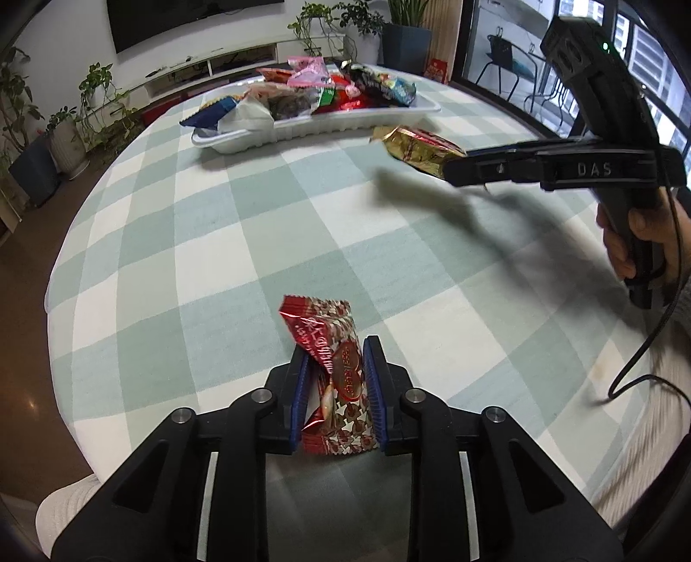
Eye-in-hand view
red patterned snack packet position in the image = [333, 368]
